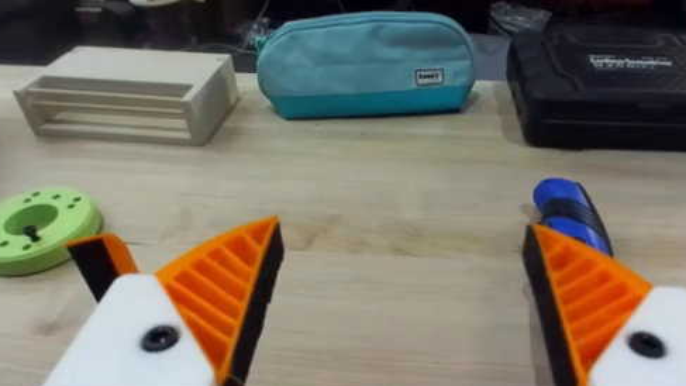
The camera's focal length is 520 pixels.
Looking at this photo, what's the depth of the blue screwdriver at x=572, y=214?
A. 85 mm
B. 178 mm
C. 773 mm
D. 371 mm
D. 371 mm
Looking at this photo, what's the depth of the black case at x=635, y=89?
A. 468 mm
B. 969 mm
A. 468 mm
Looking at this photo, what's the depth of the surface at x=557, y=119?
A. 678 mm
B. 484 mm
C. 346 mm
B. 484 mm
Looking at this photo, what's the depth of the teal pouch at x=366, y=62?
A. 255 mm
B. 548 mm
B. 548 mm
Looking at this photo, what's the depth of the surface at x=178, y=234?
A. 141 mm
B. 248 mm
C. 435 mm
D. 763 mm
C. 435 mm
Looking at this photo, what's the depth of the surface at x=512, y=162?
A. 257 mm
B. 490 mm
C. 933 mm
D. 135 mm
B. 490 mm
